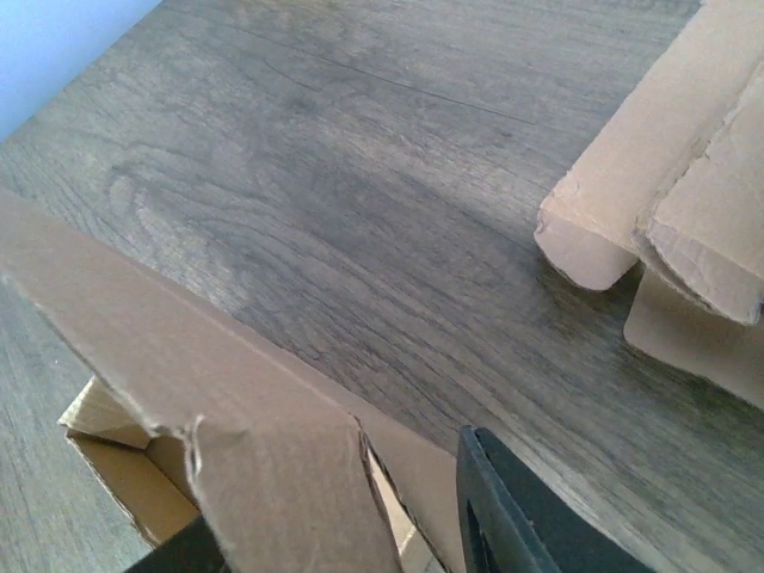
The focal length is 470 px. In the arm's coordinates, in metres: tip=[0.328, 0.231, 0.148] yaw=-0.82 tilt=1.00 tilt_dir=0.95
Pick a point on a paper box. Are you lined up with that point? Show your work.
Paper box: pixel (279, 442)
Going straight down, the gripper lands at: (387, 454)
Offset right in the picture ≈ -0.003 m
Offset up in the picture ≈ -0.006 m (measured parallel to the ground, though from here the point appears above the landing spot)
Picture right, in the arm's axes = (cos(yaw), sin(yaw)) = (cos(-0.82), sin(-0.82)) = (0.682, -0.731)
Picture up, in the arm's axes = (-sin(yaw), cos(yaw)) = (0.731, 0.682)
Move = offset right × picture right + offset up × picture up = -0.003 × (0.682, -0.731) + (-0.006) × (0.731, 0.682) = (-0.006, -0.002) m
Goal = tip + move = (0.328, 0.231) + (-0.006, -0.002) = (0.322, 0.229) m
Distance to move = √((-0.006)² + (-0.002)²) = 0.006 m
Lined up (within 0.02 m)? 0.006 < 0.02, so yes
